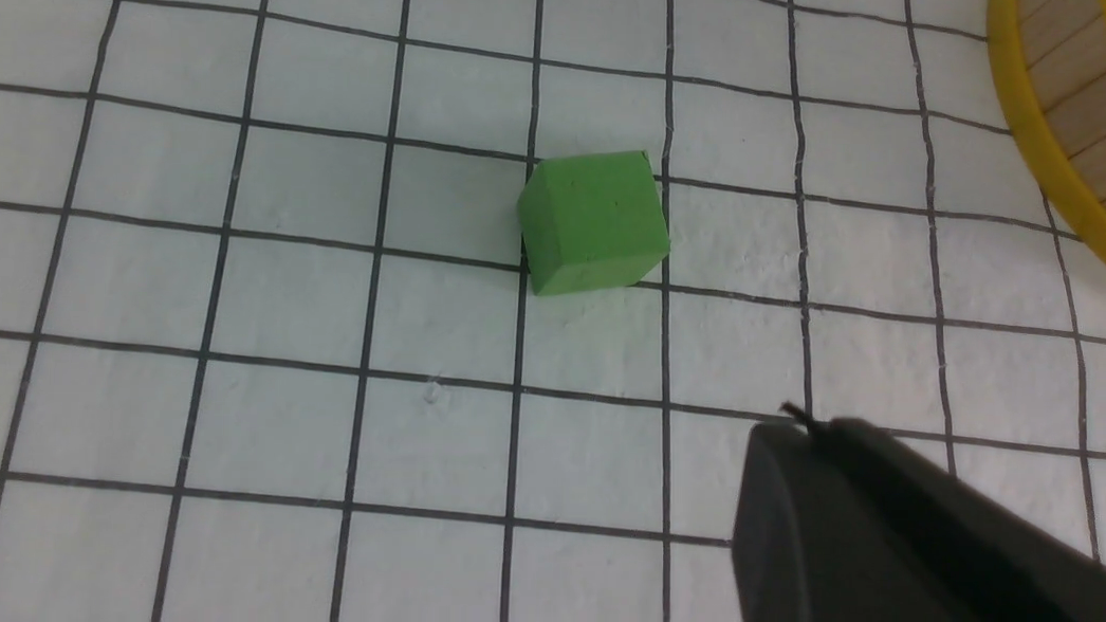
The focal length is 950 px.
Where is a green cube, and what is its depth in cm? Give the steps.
Position in the image: (593, 221)
Edge pixels: (521, 231), (663, 213)
Apparent size = √((663 - 521)² + (231 - 213)²) = 143 px
True size ≈ 4.5 cm
Depth = focal length · true size / apparent size = 950 · 4.5 / 143 = 29.9 cm
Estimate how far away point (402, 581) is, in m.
0.27
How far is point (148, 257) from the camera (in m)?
0.29
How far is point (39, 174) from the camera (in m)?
0.30
